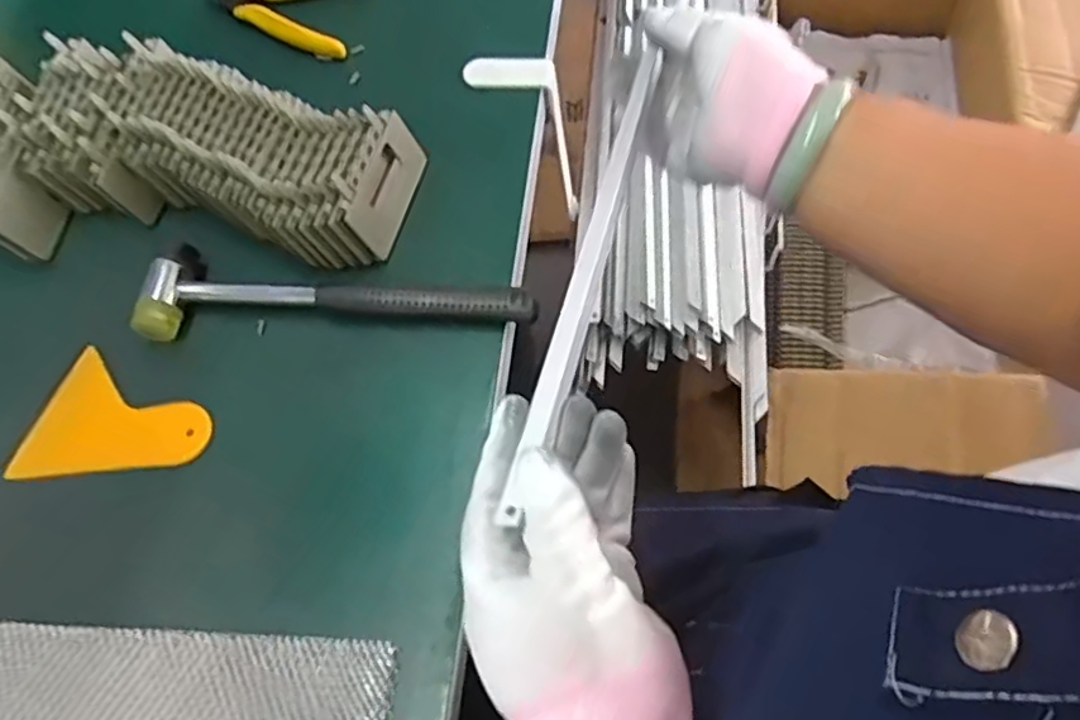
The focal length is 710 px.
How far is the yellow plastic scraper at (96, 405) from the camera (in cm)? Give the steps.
Edges: (22, 438), (212, 437)
Real span ≈ 11.1 cm
Span in the image = √((212 - 22)² + (438 - 437)²) = 190 px
Distance from the camera = focal length · real span / span in the image = 710 · 11.1 / 190 = 41.5 cm
